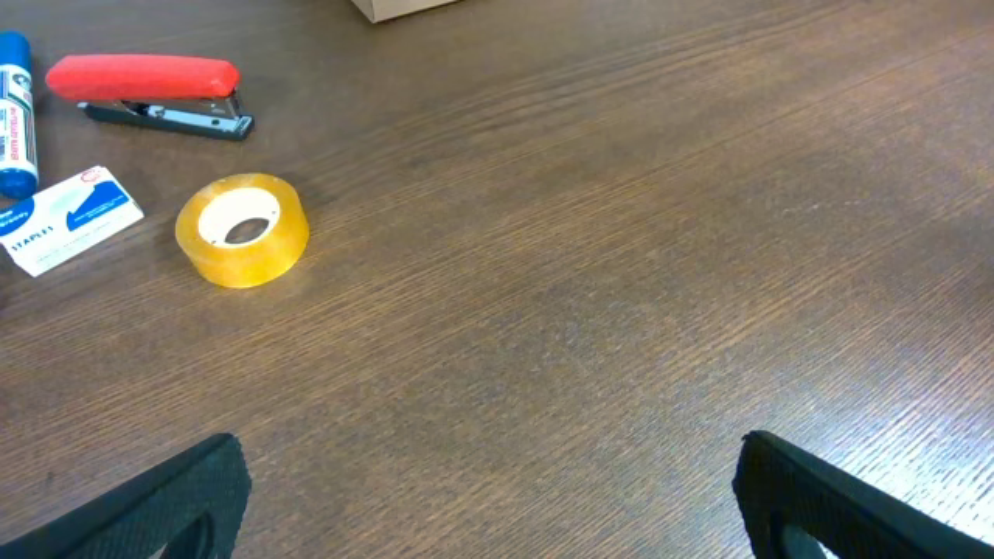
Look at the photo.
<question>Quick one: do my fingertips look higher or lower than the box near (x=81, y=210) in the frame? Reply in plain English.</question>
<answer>In the frame, the fingertips appear lower than the box near (x=81, y=210).</answer>
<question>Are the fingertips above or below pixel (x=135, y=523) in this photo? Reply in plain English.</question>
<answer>The fingertips appear above pixel (x=135, y=523) in the photo.</answer>
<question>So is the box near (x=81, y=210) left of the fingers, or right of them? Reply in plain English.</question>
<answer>I'd say left.</answer>
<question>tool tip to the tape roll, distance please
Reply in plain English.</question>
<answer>Estimated at 17.4 cm.</answer>
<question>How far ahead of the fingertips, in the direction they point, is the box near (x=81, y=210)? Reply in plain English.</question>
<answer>Looks like 15.0 cm.</answer>
